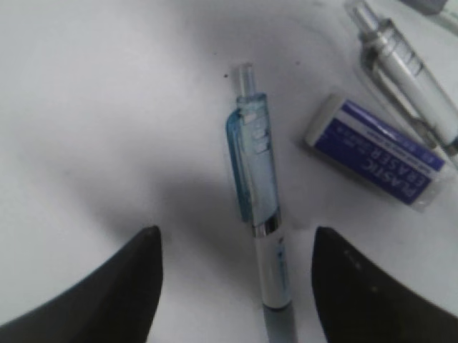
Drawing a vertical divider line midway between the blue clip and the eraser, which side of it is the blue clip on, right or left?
left
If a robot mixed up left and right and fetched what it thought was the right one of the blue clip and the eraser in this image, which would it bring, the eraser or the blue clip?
the blue clip
